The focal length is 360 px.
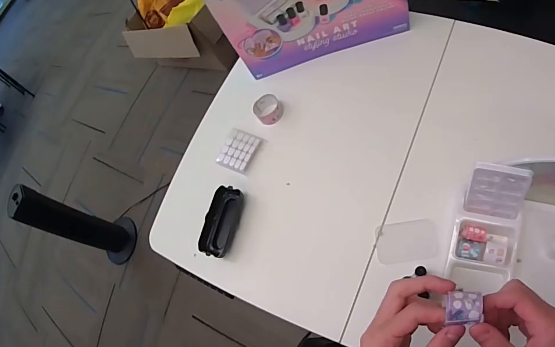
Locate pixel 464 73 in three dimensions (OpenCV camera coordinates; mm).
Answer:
(305, -175, 527)

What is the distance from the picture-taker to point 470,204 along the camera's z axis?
15.81 inches

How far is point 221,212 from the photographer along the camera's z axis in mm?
595

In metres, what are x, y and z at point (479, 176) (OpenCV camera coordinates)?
(0.227, 0.001, 0.357)

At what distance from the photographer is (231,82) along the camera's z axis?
710mm

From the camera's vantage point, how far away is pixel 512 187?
13.63 inches

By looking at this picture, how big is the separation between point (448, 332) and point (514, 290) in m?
0.066

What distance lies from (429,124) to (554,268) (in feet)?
0.954

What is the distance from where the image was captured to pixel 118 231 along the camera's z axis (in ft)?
5.586

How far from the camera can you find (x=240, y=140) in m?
0.635

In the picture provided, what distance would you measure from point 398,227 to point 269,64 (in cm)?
38.7

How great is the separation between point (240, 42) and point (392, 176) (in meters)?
0.347

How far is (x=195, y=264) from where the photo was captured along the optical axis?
23.52 inches

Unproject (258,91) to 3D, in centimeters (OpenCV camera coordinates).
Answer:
(-4.0, -15.5, 67.4)

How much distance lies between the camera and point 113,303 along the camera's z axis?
164.4cm

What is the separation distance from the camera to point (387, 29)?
60.1 cm
